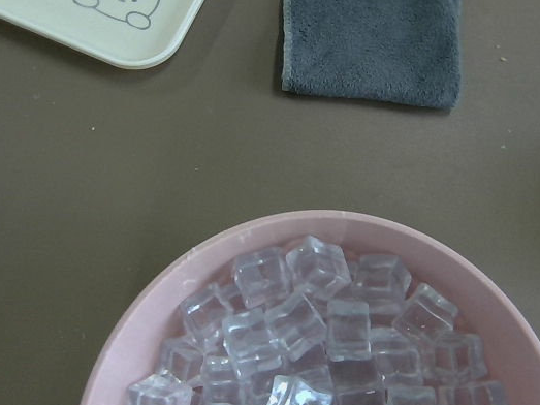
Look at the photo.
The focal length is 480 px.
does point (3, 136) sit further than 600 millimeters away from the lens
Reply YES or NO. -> NO
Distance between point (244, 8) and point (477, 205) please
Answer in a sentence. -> As the crow flies, point (244, 8) to point (477, 205) is 215 millimeters.
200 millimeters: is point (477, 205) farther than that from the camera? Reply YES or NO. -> YES
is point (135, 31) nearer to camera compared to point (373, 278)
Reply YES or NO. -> NO
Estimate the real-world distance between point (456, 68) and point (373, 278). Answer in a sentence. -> The distance from point (456, 68) to point (373, 278) is 175 millimeters.
